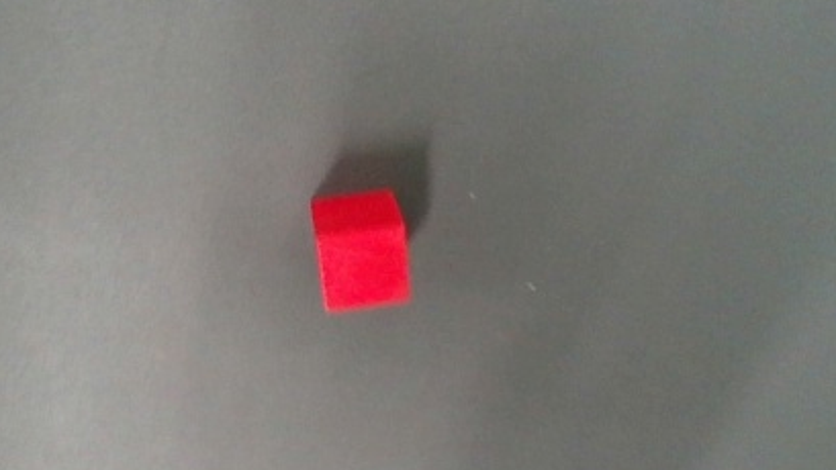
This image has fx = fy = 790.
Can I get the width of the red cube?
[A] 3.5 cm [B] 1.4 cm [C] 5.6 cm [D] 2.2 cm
[A] 3.5 cm
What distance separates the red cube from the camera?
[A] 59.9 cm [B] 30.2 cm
[B] 30.2 cm
